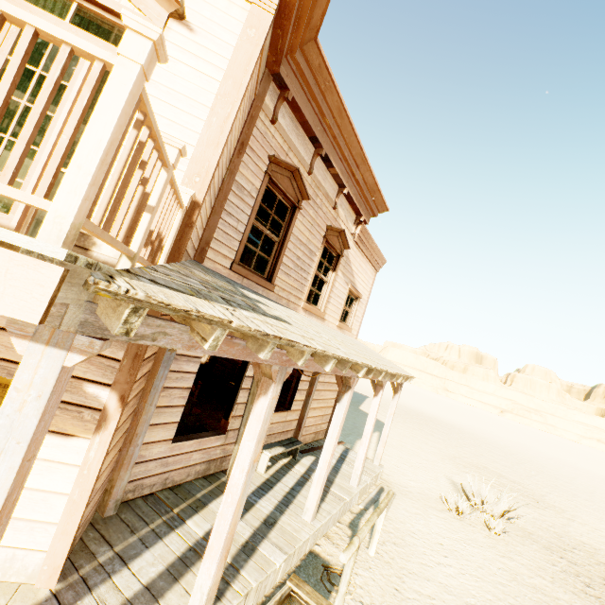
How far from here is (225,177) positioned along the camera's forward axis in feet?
14.8

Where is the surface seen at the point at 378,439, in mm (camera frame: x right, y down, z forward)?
(3644, 6541, 14484)

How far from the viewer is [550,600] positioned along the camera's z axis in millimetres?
6051

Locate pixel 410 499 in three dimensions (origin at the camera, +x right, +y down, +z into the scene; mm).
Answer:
(3117, 5676, 8711)

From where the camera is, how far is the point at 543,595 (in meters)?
6.16

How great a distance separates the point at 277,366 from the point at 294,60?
480 cm

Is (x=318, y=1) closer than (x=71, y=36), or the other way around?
(x=71, y=36)

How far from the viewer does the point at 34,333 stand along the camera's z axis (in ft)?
4.93

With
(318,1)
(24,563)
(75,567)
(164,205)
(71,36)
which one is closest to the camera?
(71,36)

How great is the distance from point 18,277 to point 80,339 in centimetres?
52

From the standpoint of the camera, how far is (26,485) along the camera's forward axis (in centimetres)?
285

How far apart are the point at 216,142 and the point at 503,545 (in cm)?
1097

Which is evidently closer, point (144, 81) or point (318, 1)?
point (144, 81)

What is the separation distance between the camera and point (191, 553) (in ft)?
12.4

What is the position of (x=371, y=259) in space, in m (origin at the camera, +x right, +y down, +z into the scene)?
(2.37, -1.47, 10.34)

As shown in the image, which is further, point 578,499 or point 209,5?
point 578,499

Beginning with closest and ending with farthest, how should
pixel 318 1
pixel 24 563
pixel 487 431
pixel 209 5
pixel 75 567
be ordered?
pixel 24 563, pixel 75 567, pixel 209 5, pixel 318 1, pixel 487 431

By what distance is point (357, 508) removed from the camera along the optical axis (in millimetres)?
7211

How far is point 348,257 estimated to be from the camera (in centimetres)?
886

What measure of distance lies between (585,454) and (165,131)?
234ft

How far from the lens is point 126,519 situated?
3.99 m

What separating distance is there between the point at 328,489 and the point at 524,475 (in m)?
16.7

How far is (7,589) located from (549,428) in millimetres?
102036
